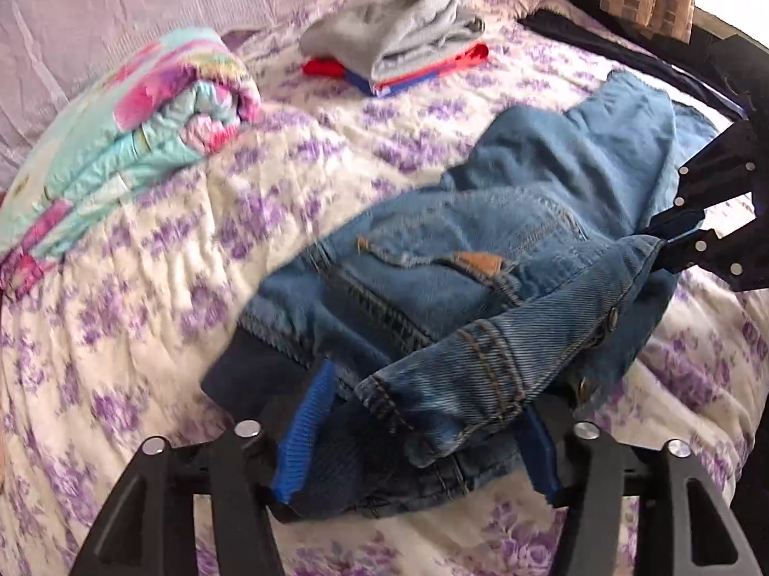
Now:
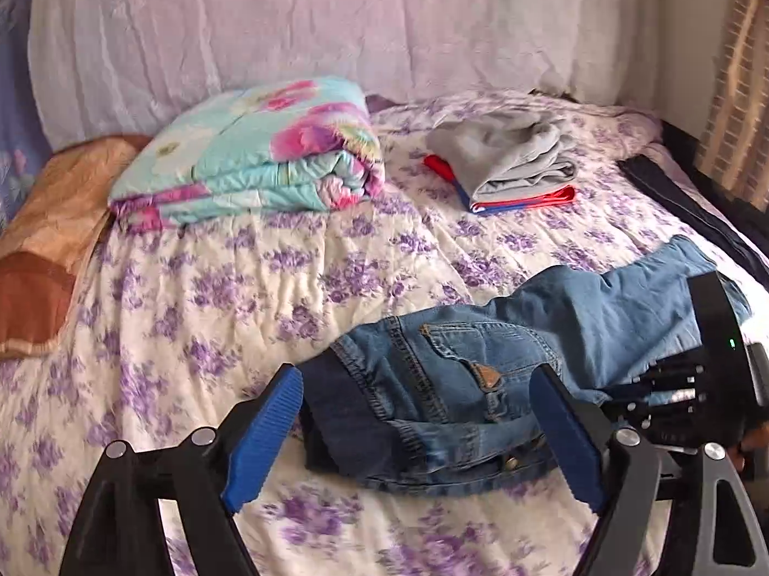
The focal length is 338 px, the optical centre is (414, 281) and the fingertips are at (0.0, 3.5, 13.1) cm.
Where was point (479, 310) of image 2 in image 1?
[431, 189]
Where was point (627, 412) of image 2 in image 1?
[697, 252]
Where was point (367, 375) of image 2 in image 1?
[301, 340]
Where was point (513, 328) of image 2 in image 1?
[488, 193]
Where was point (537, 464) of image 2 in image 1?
[614, 371]
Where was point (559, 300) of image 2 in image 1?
[530, 144]
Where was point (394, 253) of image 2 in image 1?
[295, 168]
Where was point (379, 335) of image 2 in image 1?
[300, 277]
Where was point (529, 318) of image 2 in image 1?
[503, 177]
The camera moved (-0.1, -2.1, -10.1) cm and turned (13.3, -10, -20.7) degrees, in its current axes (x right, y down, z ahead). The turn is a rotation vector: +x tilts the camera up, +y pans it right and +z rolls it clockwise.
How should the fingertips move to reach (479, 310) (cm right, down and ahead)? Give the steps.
In image 1: (431, 189)
Lens distortion: small
Without the rotation = (431, 189) rotated by (-13.3, 10, 20.7) degrees = (506, 289)
Parallax in x = 506 - 479 = 27 px
Pixels from centre = 506 - 414 = 92 px
Depth = (focal length * move right - pixels from centre * move ahead) / parallax = (338 * (-0.1) - 92 * (-10.1)) / 27 = (-33.8 - (-929.2)) / 27 = 895.4 / 27 = 33.2 cm
Right of the camera = (x - centre x) * depth / focal length = (479 - 414) * 33.2 / 338 = 6.4 cm
Down from the camera = (y - centre y) * depth / focal length = (310 - 281) * 33.2 / 338 = 2.8 cm
Offset = (right, down, depth) - fingertips = (6.4, 2.8, 33.2) - (0.0, 3.5, 13.1) = (6.4, -0.7, 20.1) cm
Between the fingers? no
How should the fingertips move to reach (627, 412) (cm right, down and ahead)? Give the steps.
In image 1: (697, 252)
Lens distortion: too large to triangulate
Depth by eye ~ 21.7 cm
Right of the camera ~ 17.0 cm
Down from the camera ~ 10.5 cm
Offset = (right, down, depth) - fingertips = (17.0, 10.5, 21.7) - (0.0, 3.5, 13.1) = (17.0, 7.0, 8.6) cm
Between the fingers? no
